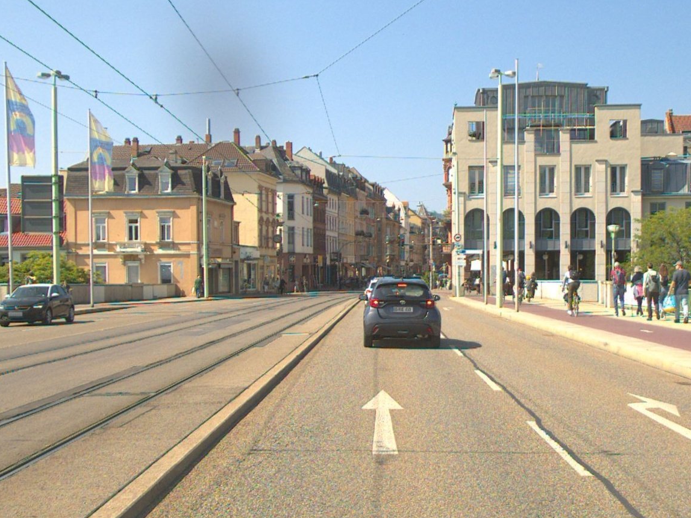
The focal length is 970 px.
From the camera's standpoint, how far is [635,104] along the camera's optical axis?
77139 millimetres

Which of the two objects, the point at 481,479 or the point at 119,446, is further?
the point at 119,446

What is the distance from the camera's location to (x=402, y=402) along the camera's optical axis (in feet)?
39.6

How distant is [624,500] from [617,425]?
3.87 meters

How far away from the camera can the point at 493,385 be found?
14040 mm

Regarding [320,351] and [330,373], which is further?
[320,351]

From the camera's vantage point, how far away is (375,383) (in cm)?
1422

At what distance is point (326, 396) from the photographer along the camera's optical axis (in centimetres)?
1274

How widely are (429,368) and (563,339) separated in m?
9.20

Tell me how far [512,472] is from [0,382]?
355 inches

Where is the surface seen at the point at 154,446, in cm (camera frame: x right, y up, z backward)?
(-163, -153, -839)

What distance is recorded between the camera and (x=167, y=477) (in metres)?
7.07

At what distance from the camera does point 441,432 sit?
9.64 meters

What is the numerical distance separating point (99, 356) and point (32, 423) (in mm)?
8722

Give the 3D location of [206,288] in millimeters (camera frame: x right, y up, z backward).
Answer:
(-10944, -2237, -77898)

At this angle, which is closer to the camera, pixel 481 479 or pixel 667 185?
pixel 481 479

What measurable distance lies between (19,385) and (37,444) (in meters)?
5.04

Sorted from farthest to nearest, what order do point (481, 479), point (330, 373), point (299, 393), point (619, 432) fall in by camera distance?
point (330, 373)
point (299, 393)
point (619, 432)
point (481, 479)

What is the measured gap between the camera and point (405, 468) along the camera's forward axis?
7.80 meters

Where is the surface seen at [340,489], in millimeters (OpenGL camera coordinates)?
(-36, -1598, -7043)

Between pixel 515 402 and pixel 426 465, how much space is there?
14.6 feet

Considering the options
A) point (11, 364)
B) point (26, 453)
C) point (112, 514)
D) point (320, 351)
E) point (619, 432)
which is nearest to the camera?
point (112, 514)

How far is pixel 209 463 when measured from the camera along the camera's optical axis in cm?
801
